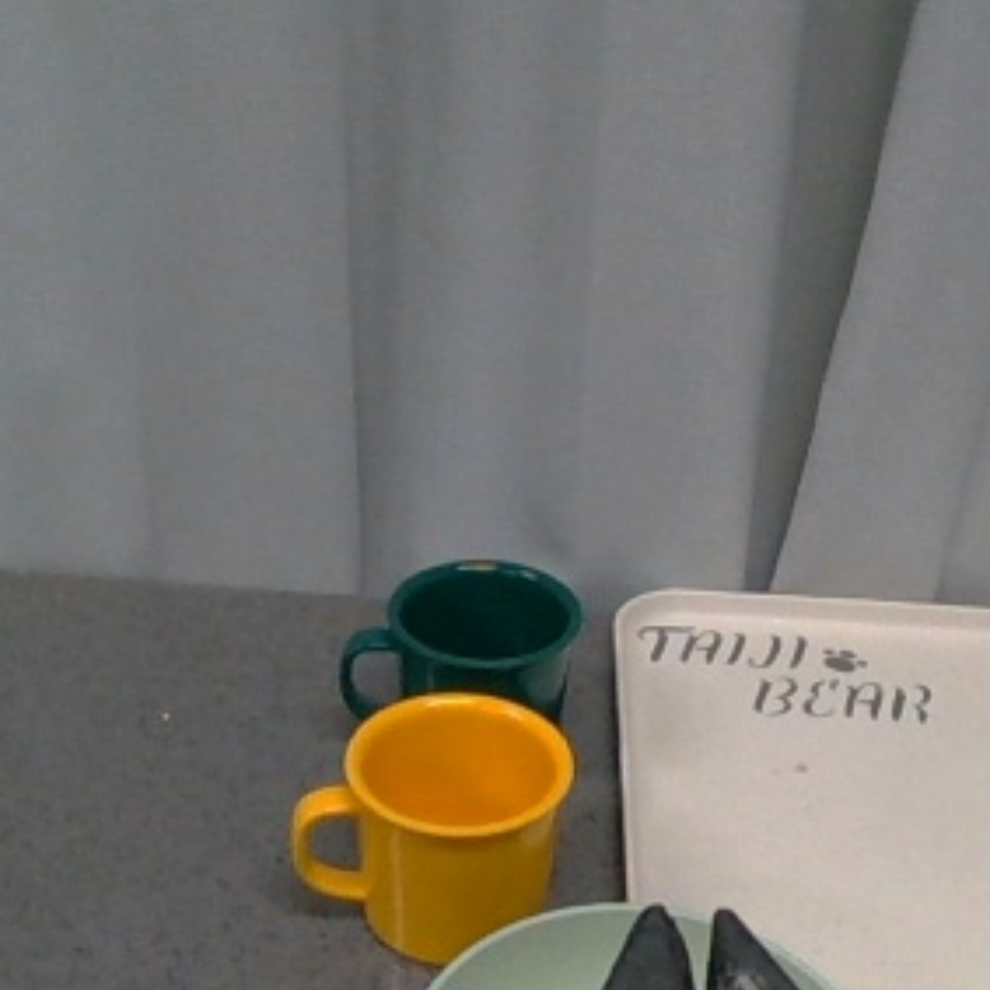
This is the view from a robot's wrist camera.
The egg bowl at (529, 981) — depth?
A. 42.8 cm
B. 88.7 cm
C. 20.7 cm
A.
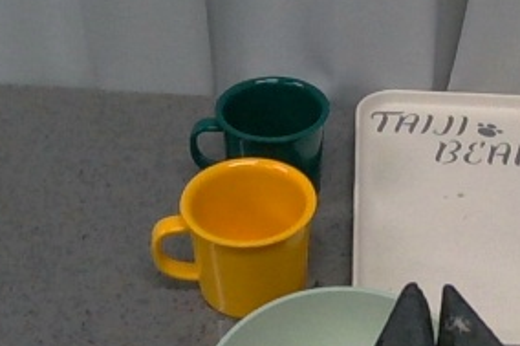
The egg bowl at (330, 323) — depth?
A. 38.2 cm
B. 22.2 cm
A.
